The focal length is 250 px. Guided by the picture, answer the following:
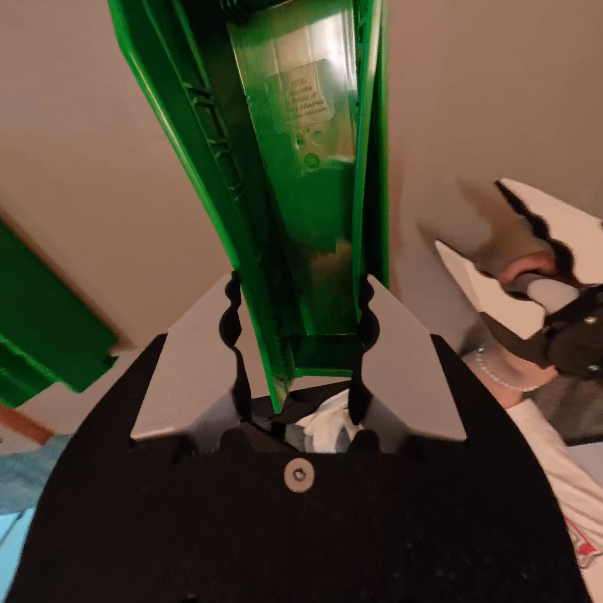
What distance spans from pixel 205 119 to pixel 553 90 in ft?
1.01

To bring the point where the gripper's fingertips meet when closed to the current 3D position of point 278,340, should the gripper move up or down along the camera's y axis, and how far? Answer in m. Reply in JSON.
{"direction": "down", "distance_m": 0.045}

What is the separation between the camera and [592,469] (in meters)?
1.91

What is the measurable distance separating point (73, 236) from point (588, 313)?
49.5cm

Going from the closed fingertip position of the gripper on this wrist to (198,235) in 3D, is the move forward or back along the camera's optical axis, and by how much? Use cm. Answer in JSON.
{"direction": "forward", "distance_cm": 14.9}

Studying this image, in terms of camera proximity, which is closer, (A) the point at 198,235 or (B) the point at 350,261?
(B) the point at 350,261

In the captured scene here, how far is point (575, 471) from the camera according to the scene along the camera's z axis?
378 millimetres

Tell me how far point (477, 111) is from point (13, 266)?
50.6 centimetres

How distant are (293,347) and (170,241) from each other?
204 millimetres

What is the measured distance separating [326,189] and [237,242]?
79 millimetres

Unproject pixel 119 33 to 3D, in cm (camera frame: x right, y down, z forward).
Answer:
(-6.5, -9.5, 9.0)

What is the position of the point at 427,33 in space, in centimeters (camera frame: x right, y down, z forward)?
(10.2, -21.7, 20.5)

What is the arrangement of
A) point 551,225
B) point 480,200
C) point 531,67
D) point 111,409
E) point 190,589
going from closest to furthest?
point 190,589, point 111,409, point 551,225, point 531,67, point 480,200

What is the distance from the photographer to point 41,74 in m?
0.22

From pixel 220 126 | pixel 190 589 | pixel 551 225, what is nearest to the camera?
pixel 190 589

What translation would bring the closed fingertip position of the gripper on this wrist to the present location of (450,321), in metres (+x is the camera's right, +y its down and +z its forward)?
(0.225, 0.045, 0.230)

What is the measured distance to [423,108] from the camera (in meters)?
0.23

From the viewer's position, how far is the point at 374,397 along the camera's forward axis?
0.07 meters

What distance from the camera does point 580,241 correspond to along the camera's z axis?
0.535 feet

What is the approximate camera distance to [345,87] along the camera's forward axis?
0.14m

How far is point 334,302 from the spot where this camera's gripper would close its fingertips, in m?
0.08

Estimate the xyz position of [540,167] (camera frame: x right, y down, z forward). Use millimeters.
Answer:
(247, -138, 262)

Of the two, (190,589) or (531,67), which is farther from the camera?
(531,67)

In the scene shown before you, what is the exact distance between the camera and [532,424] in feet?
1.29

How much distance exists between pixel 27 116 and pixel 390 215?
36.8cm

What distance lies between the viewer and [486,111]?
23.5 centimetres
